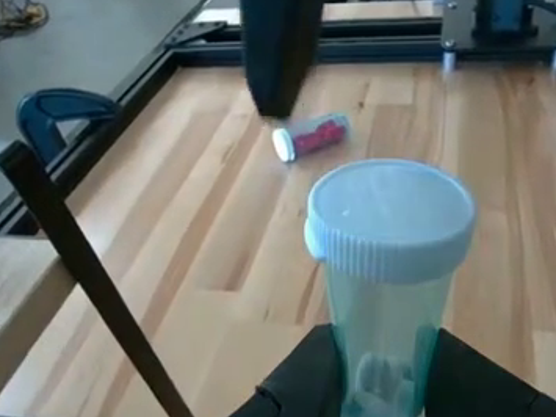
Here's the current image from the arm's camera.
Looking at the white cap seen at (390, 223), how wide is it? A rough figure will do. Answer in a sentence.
I'd say 2 centimetres.
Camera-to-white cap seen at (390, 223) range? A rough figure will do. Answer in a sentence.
It's roughly 7 centimetres from the lens.
